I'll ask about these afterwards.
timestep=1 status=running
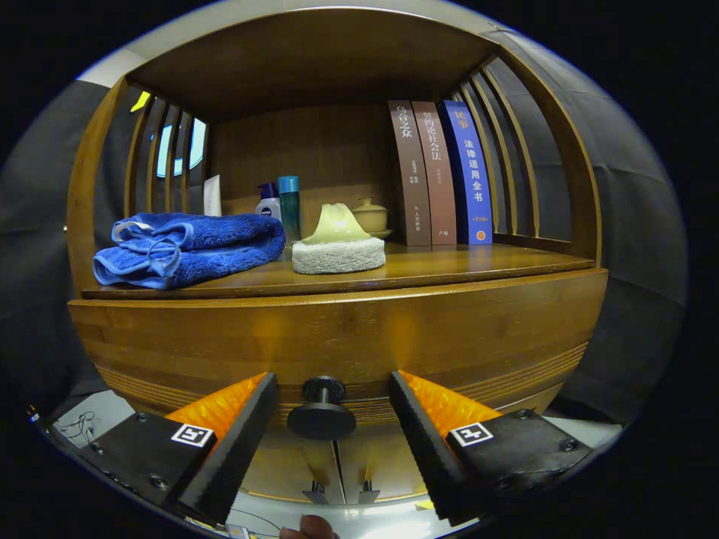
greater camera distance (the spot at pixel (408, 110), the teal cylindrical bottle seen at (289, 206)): the teal cylindrical bottle seen at (289, 206)
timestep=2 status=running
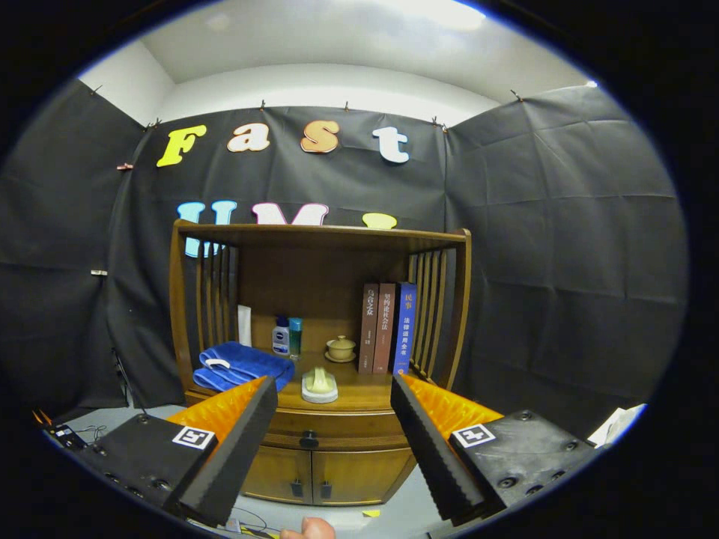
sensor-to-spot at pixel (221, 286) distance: 57.3 cm
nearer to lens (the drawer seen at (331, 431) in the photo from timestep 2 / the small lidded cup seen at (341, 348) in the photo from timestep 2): the drawer
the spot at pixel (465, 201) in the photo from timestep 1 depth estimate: 30.6 cm
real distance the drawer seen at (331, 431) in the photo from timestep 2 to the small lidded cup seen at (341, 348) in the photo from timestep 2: 27.8 cm
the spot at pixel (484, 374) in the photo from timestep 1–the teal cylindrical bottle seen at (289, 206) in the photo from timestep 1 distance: 38.3 cm
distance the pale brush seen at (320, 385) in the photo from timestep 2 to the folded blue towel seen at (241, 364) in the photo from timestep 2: 17.6 cm
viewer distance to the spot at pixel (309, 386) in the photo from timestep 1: 12.7 cm
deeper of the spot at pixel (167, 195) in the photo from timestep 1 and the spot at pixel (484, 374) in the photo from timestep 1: the spot at pixel (167, 195) in the photo from timestep 1
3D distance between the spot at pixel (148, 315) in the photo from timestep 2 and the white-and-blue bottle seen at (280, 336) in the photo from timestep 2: 89.3 cm
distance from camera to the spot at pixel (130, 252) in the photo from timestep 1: 15.2 cm
